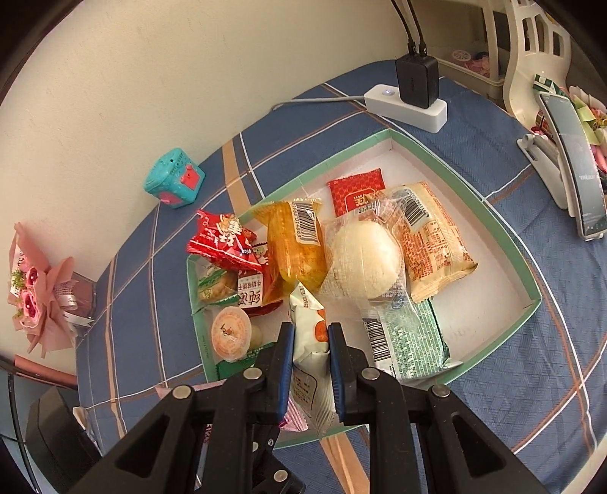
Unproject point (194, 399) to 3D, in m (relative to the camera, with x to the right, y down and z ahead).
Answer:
(-0.037, 0.043, 0.061)

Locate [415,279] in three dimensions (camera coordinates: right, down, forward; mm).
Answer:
(76, 9, 153)

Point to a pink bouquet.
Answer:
[38,293]

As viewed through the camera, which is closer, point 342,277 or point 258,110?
point 342,277

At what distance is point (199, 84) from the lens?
0.952 ft

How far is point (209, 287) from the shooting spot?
22.3cm

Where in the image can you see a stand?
(573, 171)

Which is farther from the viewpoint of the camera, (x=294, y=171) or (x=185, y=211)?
(x=185, y=211)

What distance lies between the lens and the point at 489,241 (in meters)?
0.159

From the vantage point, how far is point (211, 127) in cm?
37.2

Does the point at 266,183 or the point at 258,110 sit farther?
the point at 258,110

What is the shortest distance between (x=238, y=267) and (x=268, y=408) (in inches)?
6.57

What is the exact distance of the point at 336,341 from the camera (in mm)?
98

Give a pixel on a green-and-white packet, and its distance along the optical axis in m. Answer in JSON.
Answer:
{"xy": [410, 342], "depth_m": 0.144}

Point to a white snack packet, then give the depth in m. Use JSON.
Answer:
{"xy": [307, 384], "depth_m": 0.103}

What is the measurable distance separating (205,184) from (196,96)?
177mm

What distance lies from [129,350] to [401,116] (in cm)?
57.7

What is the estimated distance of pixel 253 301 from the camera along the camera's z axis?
208 mm

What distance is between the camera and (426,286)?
0.152 metres

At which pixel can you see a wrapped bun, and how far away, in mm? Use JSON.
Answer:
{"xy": [364, 255], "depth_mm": 150}

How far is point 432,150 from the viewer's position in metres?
0.221

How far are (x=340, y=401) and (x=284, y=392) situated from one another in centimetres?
1.9
